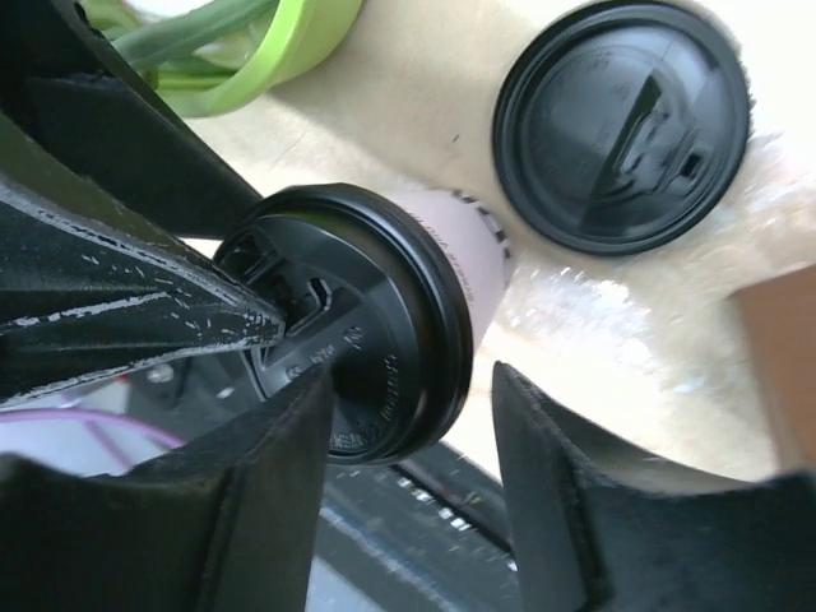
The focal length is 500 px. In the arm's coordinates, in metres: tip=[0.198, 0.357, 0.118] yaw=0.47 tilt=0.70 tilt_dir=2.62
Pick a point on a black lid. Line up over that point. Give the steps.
Black lid: pixel (621, 121)
Where the gripper would land: (413, 374)
Offset right in the picture ≈ 0.043 m
Offset up in the picture ≈ 0.074 m
Picture right, in the arm's axes = (cos(yaw), sin(yaw)) = (cos(0.47), sin(0.47)) = (0.892, 0.453)
Picture up, in the arm's axes = (-sin(yaw), cos(yaw)) = (-0.453, 0.892)
Move = offset right × picture right + offset up × picture up = 0.043 × (0.892, 0.453) + 0.074 × (-0.453, 0.892) = (0.005, 0.085) m
Target = tip + move = (0.198, 0.357) + (0.005, 0.085) = (0.203, 0.442) m
Length of the move = √(0.005² + 0.085²) = 0.085 m
Lined up before moving (within 0.02 m)? 0.085 ≥ 0.02, so no
